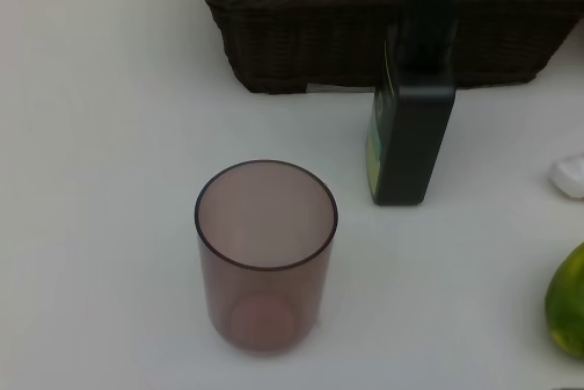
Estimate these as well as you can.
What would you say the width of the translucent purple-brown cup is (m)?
0.070

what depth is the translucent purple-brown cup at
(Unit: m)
0.413

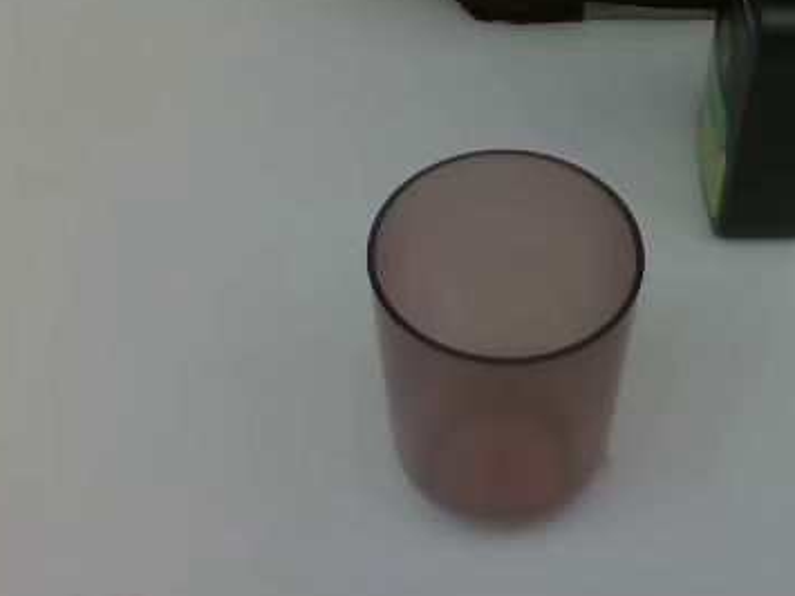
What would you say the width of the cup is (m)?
0.066

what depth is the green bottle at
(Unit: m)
0.405

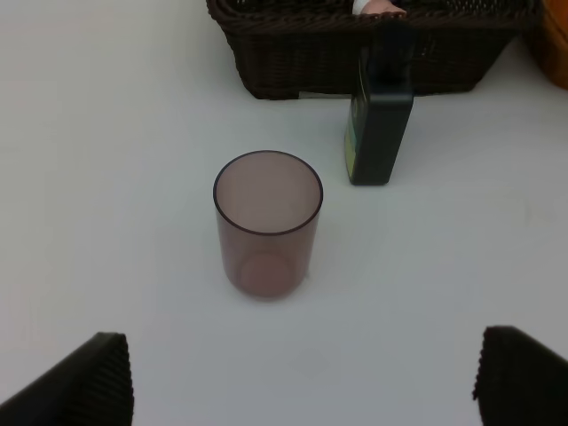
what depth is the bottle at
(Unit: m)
0.406

